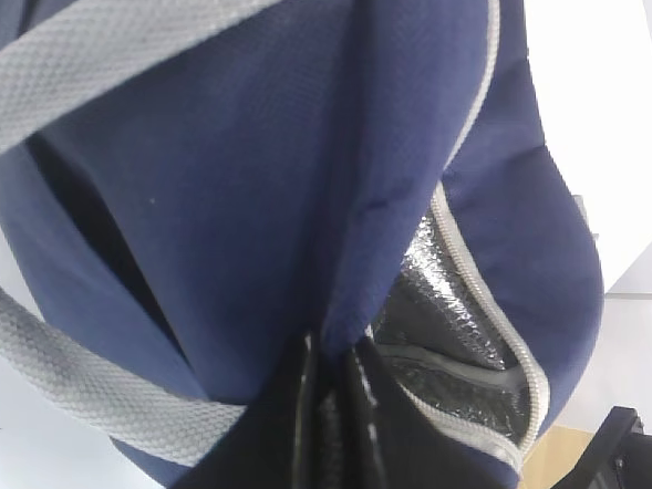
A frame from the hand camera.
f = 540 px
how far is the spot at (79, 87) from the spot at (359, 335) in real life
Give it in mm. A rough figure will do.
about 71 mm
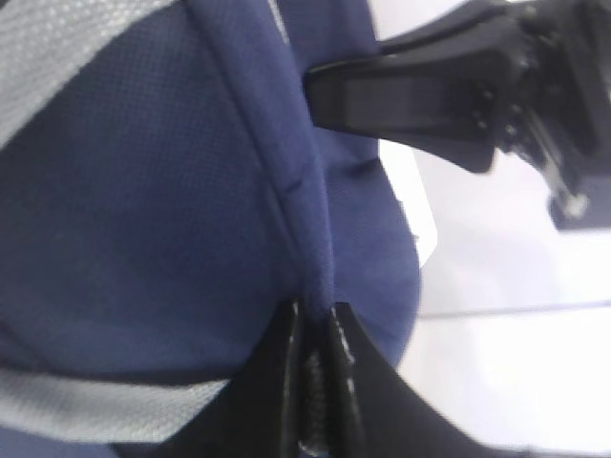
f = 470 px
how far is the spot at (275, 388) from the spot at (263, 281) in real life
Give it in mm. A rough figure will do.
about 42 mm
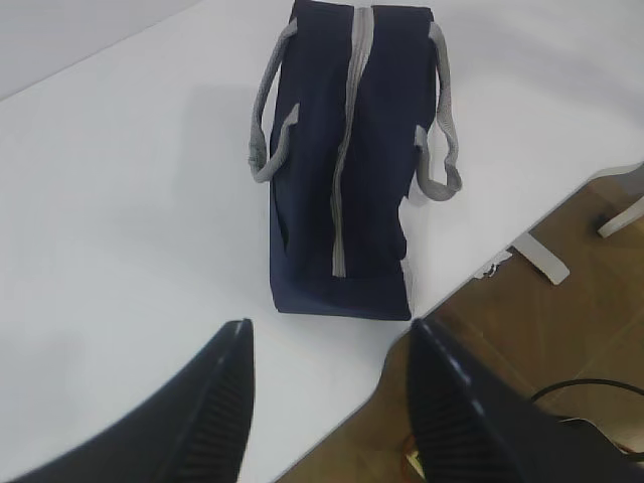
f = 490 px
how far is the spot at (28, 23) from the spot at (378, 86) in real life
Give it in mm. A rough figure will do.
about 519 mm
